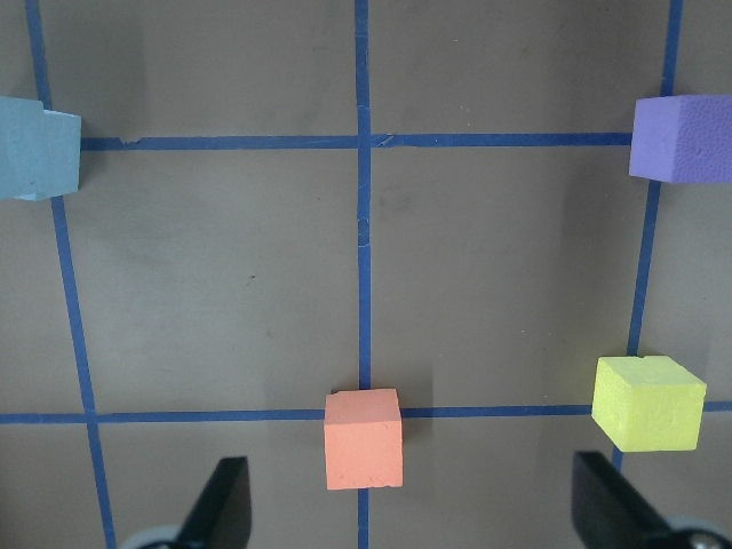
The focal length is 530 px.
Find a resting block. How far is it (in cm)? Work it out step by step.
Location: (649, 399)
Endpoints: (649, 357), (649, 451)
Size in pixels = 451 - 357 = 94 px
True size ≈ 7.9 cm
Distance = focal length · true size / size in pixels = 530 · 7.9 / 94 = 44.5 cm
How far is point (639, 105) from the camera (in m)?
0.41
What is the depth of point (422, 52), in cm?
40.3
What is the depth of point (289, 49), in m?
0.40
